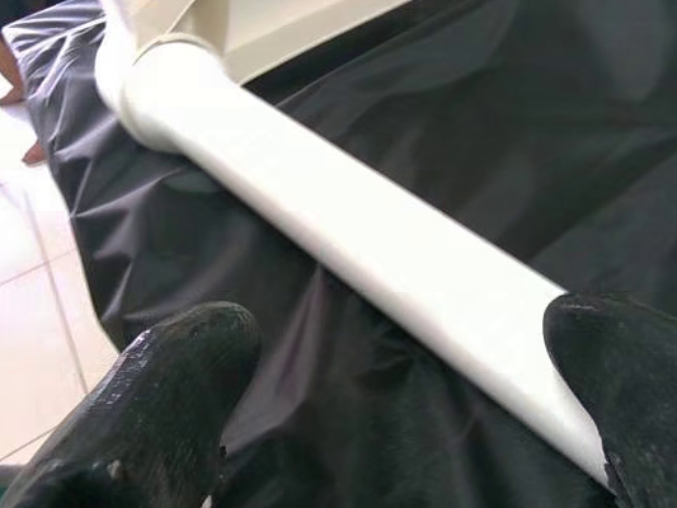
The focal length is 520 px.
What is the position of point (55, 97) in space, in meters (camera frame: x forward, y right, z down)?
(0.284, -0.153, -0.085)

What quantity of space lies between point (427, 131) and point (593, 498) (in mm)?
129

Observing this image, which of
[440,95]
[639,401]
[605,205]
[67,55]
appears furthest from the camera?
[67,55]

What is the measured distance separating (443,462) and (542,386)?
0.094 feet

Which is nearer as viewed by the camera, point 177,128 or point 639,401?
point 639,401

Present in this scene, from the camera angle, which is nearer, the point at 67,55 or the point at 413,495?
the point at 413,495

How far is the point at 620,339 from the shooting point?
0.251 ft

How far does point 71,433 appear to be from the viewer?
6.1cm

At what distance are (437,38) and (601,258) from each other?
0.469 feet

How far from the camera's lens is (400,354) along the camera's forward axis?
0.13m

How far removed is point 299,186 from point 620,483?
10.3 centimetres

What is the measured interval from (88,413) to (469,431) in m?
0.08

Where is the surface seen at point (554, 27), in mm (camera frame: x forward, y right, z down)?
(221, 95, -99)

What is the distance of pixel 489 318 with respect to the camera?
0.11m

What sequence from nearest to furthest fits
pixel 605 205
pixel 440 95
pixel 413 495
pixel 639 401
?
pixel 639 401 < pixel 413 495 < pixel 605 205 < pixel 440 95

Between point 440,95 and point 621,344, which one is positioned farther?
point 440,95

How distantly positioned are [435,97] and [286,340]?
11.5 cm

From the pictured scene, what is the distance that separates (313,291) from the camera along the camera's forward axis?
0.15 meters

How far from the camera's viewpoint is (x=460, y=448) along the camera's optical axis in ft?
0.36

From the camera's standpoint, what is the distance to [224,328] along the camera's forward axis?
0.09 metres

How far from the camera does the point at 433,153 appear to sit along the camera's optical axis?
17.5 cm

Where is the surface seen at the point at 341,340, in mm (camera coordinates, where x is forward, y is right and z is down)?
(136, 1, 23)

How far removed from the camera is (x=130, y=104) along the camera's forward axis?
0.20m
